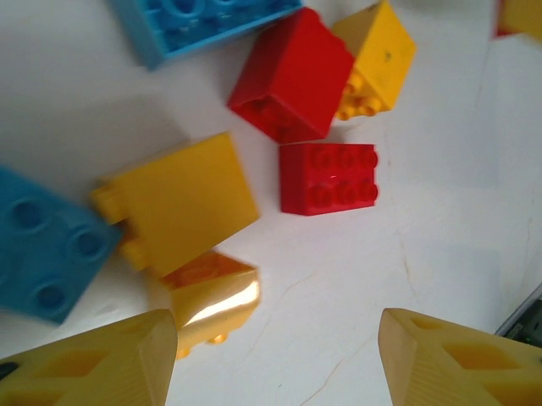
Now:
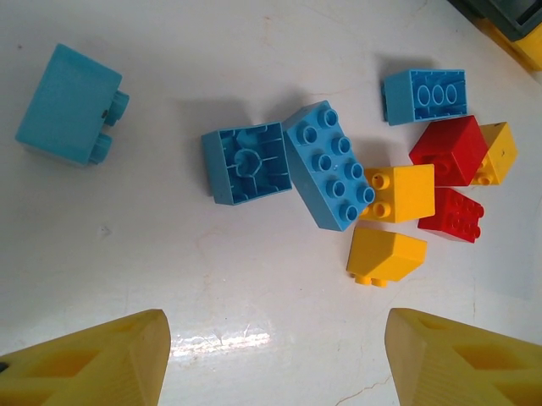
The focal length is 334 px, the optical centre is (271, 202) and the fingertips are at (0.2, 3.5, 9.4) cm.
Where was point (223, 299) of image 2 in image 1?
out of view
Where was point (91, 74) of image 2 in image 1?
out of view
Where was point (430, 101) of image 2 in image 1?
[204, 3]
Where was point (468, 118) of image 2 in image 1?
[295, 18]
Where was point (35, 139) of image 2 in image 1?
out of view
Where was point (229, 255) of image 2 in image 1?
out of view
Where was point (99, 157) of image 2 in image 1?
out of view
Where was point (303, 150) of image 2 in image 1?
out of view
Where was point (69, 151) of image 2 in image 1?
out of view
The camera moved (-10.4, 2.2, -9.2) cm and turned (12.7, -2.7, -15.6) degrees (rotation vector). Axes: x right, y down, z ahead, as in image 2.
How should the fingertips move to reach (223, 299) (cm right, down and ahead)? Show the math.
Same point in image 1: out of view, so can't triangulate
Depth ~ 16.4 cm
Right of the camera = (x - centre x) * depth / focal length = (223 - 271) * 16.4 / 334 = -2.4 cm
Down from the camera = (y - centre y) * depth / focal length = (299 - 202) * 16.4 / 334 = 4.8 cm
From the fingertips = (right, down, depth) - fingertips = (-2.4, 4.8, 16.4) - (0.2, 3.5, 9.4) = (-2.6, 1.3, 7.0) cm
If I closed now, would that point be between the fingertips? no
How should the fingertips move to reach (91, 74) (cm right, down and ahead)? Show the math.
Same point in image 1: out of view, so can't triangulate
Depth ~ 10.2 cm
Right of the camera = (x - centre x) * depth / focal length = (91 - 271) * 10.2 / 334 = -5.5 cm
Down from the camera = (y - centre y) * depth / focal length = (74 - 202) * 10.2 / 334 = -3.9 cm
From the fingertips = (right, down, depth) - fingertips = (-5.5, -3.9, 10.2) - (0.2, 3.5, 9.4) = (-5.7, -7.4, 0.8) cm
If I closed now, would that point be between the fingertips? no
